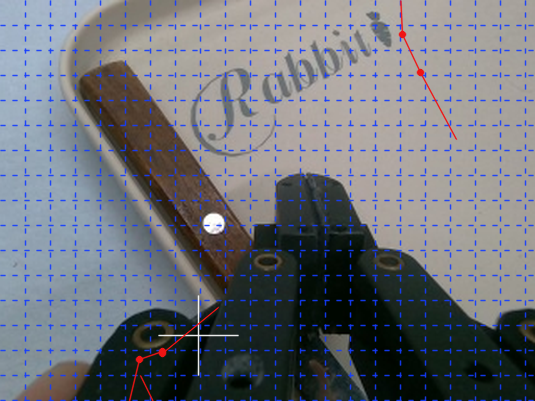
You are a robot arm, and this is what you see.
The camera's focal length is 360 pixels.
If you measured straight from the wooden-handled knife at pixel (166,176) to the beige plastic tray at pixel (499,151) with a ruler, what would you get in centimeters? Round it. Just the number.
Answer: 13
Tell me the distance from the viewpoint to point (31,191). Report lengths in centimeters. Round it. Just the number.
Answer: 11
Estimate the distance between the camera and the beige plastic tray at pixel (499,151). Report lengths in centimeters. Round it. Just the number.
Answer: 14
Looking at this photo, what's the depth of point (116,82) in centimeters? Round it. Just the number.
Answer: 11
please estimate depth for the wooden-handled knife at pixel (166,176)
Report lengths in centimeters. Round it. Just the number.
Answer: 10
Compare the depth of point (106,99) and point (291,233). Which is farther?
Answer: point (106,99)
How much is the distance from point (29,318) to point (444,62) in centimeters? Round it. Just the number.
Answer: 18
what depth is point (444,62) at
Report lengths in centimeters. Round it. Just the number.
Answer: 16
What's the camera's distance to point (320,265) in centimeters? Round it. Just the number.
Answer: 8
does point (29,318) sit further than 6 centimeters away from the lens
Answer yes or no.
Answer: yes
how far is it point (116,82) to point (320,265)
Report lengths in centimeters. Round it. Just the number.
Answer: 8
